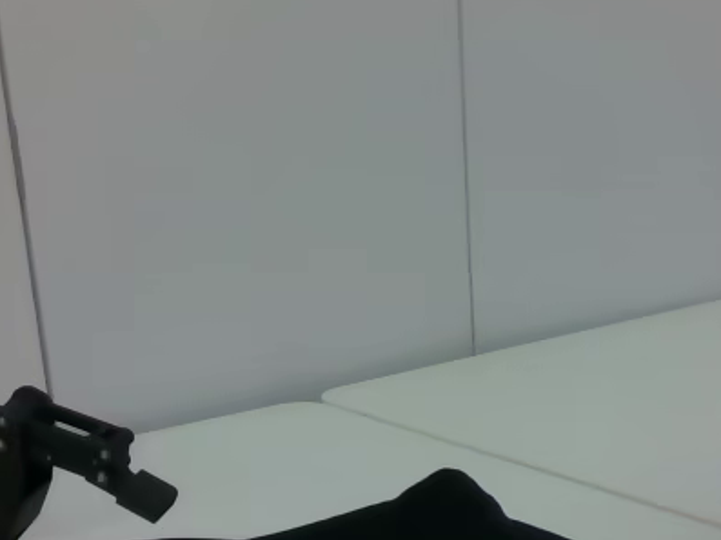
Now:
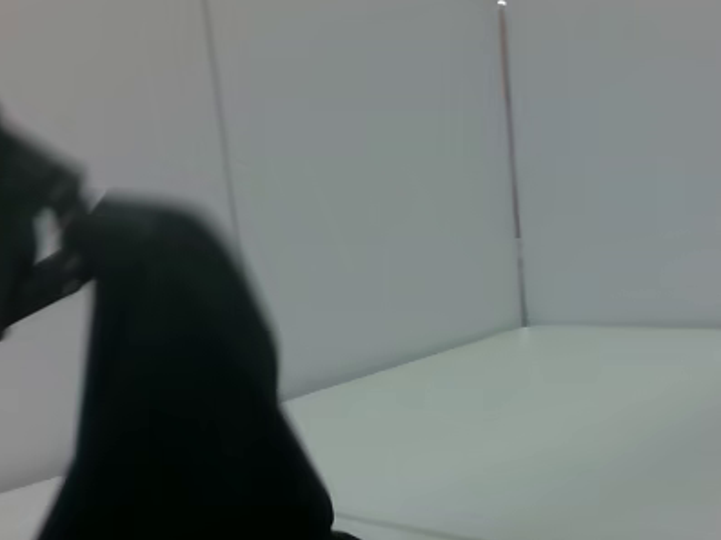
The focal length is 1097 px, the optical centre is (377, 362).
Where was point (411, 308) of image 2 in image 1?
[640, 262]
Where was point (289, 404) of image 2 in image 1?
[502, 354]
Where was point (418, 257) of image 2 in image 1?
[653, 209]
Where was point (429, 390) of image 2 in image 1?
[654, 351]
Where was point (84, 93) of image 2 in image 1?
[329, 20]
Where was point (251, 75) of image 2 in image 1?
[498, 7]
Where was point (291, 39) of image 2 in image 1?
out of view
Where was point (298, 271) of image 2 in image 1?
[526, 216]
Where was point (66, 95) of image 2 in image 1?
[312, 21]
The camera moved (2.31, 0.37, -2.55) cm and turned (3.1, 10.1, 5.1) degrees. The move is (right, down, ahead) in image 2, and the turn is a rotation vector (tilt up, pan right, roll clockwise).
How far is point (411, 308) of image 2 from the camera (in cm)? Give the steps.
In image 1: (640, 262)
Lens distortion: small
Corrected for the turn = (640, 262) rotated by (-3.1, -10.1, -5.1) degrees = (434, 310)
Shift in x = 434 - 411 = 23 px
Pixels from centre = 434 - 377 = 57 px
Depth = (focal length * move right - pixels from centre * move ahead) / shift = (1097 * 2.31 - 57 * (-2.55)) / 23 = (2534.07 - (-145.35)) / 23 = 2679.42 / 23 = 116.5 cm
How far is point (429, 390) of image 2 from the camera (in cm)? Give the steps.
In image 1: (654, 351)
Lens distortion: small
Corrected for the turn = (654, 351) rotated by (-3.1, -10.1, -5.1) degrees = (456, 394)
Shift in x = 456 - 429 = 27 px
Pixels from centre = 456 - 377 = 79 px
Depth = (focal length * move right - pixels from centre * move ahead) / shift = (1097 * 2.31 - 79 * (-2.55)) / 27 = (2534.07 - (-201.45)) / 27 = 2735.52 / 27 = 101.3 cm
